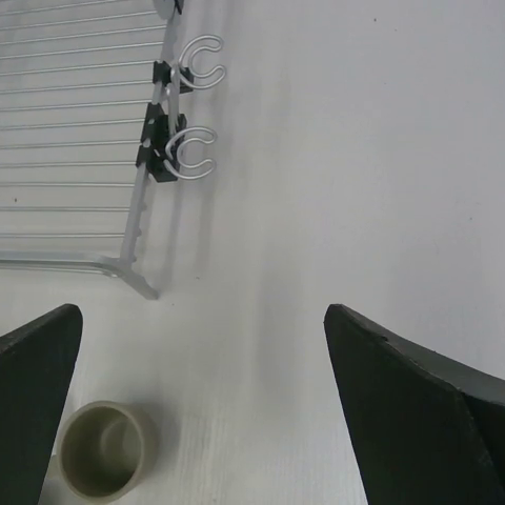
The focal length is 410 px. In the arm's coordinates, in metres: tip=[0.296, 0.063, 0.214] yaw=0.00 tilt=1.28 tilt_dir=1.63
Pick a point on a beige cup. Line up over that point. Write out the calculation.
Beige cup: at (105, 455)
Where the gripper would land: (255, 376)
Offset right in the picture ~ -0.122 m
Offset up in the picture ~ -0.058 m
Picture right, in the arm's axes = (cos(yaw), sin(yaw)) = (cos(0.00), sin(0.00)) = (1.000, 0.000)
Picture up, in the arm's axes = (-sin(yaw), cos(yaw)) = (0.000, 1.000)
Move = offset right * picture right + offset up * picture up = -0.122 * (1.000, 0.000) + (-0.058) * (0.000, 1.000) = (-0.122, -0.058) m
Target = tip + move = (0.296, 0.063) + (-0.122, -0.058) = (0.174, 0.005) m
Distance to move = sqrt((-0.122)**2 + (-0.058)**2) = 0.135 m
Lined up before the move (within 0.02 m)? 0.135 >= 0.02, so no
